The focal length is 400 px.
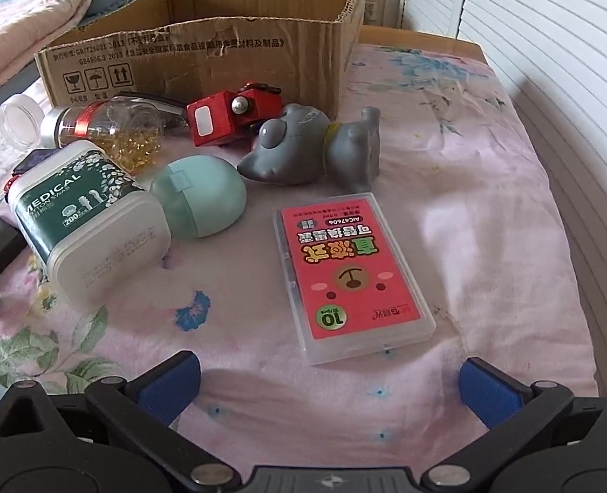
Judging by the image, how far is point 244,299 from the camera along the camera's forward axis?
17.5 cm

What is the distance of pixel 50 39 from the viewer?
2.714 ft

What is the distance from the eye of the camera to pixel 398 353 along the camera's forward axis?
152 millimetres

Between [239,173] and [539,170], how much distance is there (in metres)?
0.20

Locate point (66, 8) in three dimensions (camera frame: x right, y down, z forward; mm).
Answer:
(-692, -687, 856)

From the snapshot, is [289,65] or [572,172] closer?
[289,65]

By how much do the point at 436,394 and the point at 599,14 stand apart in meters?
0.44

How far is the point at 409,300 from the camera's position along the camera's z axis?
0.16m

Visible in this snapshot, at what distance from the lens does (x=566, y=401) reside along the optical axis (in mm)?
69

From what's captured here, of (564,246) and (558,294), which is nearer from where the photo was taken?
(558,294)

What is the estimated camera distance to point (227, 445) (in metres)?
0.13

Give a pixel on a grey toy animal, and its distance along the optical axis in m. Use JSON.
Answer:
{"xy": [313, 146], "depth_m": 0.206}

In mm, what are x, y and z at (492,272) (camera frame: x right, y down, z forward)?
(90, 12, 177)

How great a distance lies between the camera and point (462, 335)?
15.5 centimetres

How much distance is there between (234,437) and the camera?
0.426 feet

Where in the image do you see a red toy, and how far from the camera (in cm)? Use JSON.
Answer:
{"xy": [232, 113], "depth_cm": 22.6}

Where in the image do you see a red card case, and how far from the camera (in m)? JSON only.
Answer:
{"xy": [351, 273], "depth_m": 0.171}

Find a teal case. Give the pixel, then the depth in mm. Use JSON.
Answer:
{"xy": [199, 194], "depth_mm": 195}

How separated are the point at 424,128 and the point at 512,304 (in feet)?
0.52

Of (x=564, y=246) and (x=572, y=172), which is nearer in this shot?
(x=564, y=246)

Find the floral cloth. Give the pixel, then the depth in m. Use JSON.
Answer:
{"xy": [454, 164], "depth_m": 0.239}

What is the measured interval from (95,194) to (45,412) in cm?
12.3
